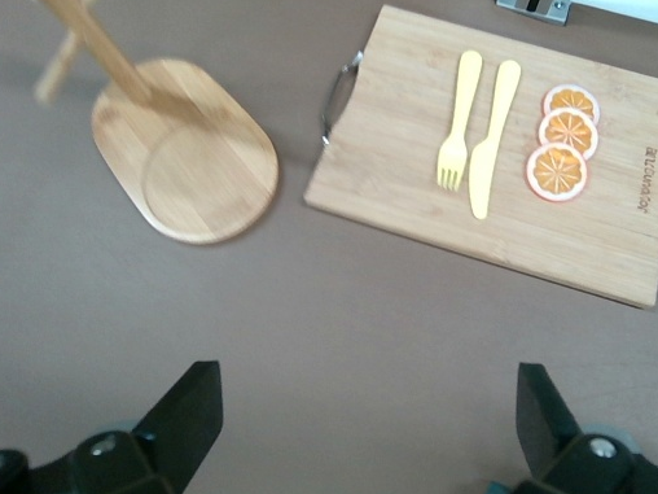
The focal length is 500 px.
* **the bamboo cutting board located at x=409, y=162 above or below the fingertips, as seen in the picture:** above
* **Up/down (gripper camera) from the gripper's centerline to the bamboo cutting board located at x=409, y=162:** up
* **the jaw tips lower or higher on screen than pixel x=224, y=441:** higher
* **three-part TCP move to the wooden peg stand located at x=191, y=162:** 0.193 m left / 0.071 m up / 0.327 m forward
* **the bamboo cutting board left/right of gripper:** right
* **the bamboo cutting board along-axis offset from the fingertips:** 0.322 m
